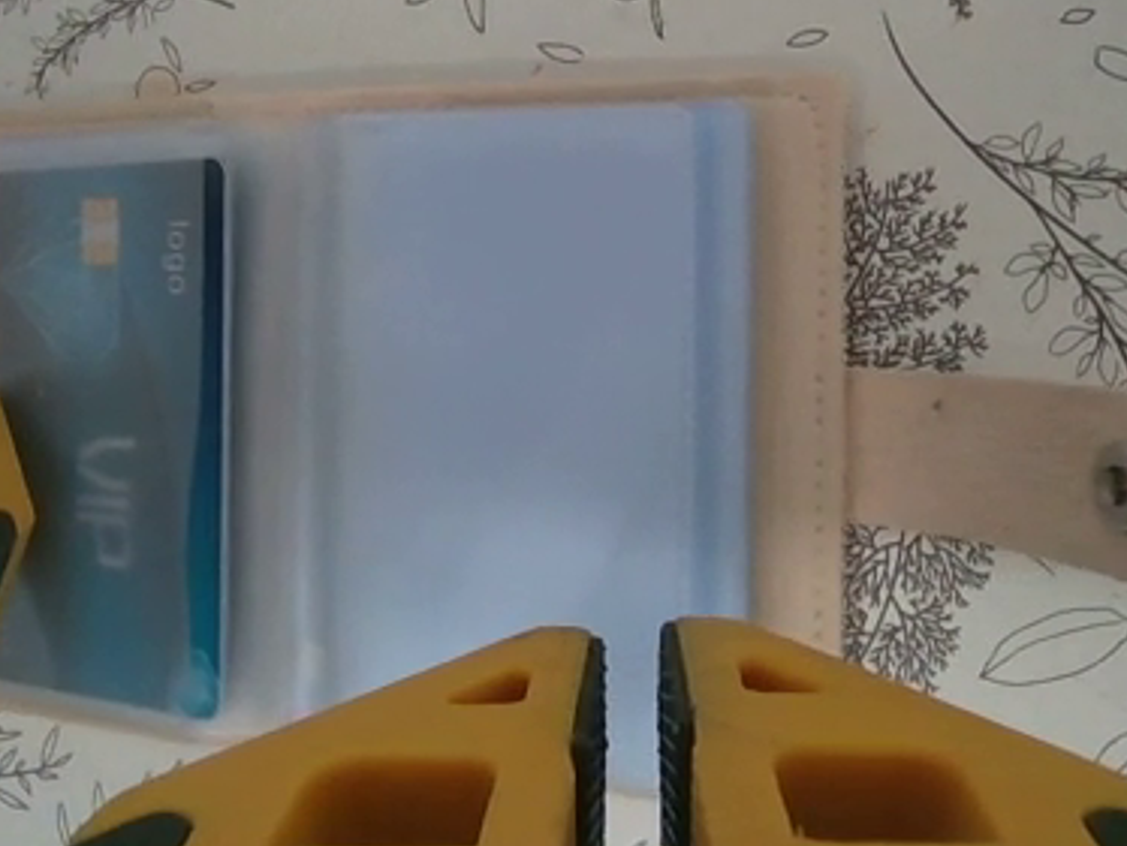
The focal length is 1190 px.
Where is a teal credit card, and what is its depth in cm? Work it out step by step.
Location: (103, 254)
Endpoints: (103, 699), (107, 166)
Apparent span = sqrt((107 - 103)^2 + (699 - 166)^2) = 533 px
Physical span: about 8.7 cm
Depth = focal length * physical span / apparent span = 1190 * 8.7 / 533 = 19.4 cm
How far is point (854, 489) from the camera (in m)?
0.17
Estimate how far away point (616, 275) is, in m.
0.17
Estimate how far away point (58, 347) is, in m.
0.20
